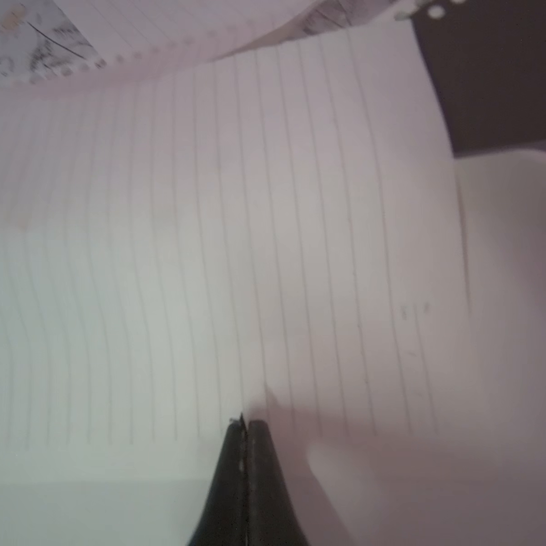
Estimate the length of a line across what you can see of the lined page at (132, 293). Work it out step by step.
Real span ≈ 14.9 cm
Endpoints: (107, 88), (156, 476)
Span in the image = √((156 − 107)² + (476 − 88)²) = 391 px
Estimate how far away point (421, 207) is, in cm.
9.6
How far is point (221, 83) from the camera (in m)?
0.119
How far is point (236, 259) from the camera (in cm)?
10.2
